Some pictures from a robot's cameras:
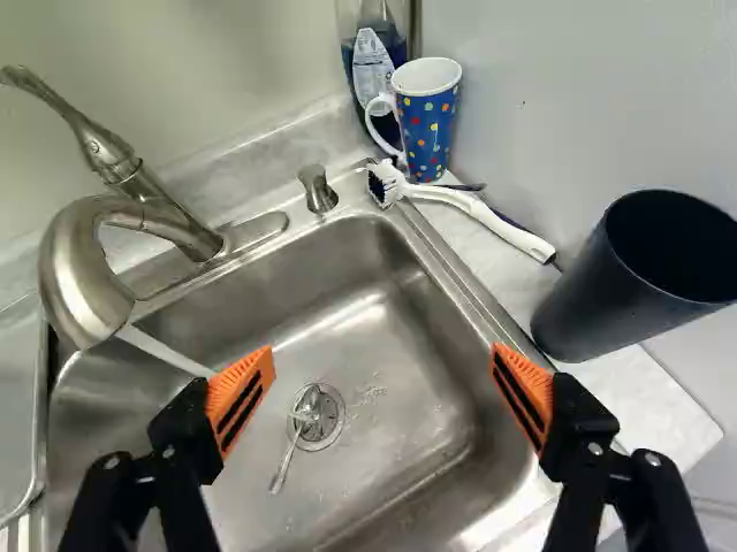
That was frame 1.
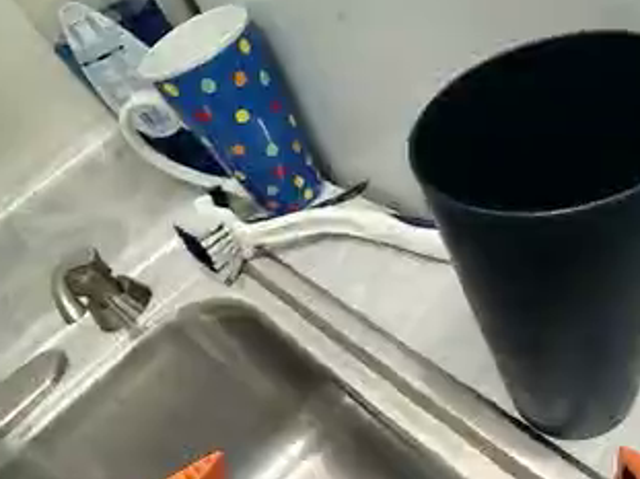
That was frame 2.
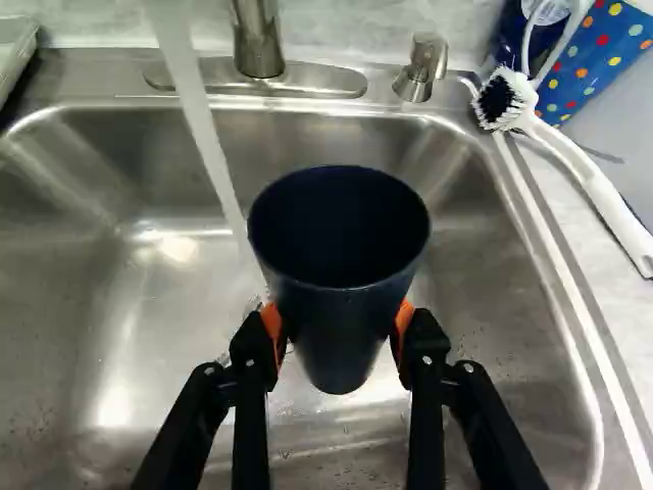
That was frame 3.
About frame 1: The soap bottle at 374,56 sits 355 millimetres from the camera.
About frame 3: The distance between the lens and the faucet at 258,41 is 242 millimetres.
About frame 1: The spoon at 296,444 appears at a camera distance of 492 millimetres.
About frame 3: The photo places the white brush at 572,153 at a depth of 280 millimetres.
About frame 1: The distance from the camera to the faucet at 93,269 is 188 millimetres.
